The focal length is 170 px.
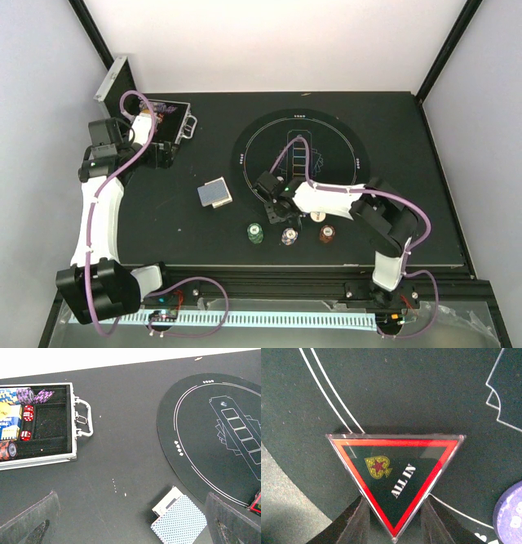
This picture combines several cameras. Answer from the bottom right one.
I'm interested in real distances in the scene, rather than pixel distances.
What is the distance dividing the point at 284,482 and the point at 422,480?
0.080m

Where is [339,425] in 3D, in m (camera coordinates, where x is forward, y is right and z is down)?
(0.088, -0.028, -0.011)

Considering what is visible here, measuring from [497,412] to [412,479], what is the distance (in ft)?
0.188

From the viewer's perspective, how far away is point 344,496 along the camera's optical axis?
0.311ft

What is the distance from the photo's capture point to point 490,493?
0.307 ft

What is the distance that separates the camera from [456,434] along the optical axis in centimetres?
8.8

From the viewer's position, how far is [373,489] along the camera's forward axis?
0.086 meters

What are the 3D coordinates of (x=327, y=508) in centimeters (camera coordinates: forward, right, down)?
(9.6, -3.8, 3.7)

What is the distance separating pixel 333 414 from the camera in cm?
8.7

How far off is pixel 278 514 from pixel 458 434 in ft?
0.383

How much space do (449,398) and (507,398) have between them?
3.0 cm

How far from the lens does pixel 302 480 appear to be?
93 mm

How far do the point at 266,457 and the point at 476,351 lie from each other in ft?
0.415

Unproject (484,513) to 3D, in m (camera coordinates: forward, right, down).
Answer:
(0.096, 0.054, 0.039)

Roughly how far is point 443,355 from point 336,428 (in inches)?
2.62

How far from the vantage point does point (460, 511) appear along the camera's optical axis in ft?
0.314

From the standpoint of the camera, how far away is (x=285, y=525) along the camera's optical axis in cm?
10.1

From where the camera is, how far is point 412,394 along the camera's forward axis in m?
0.085
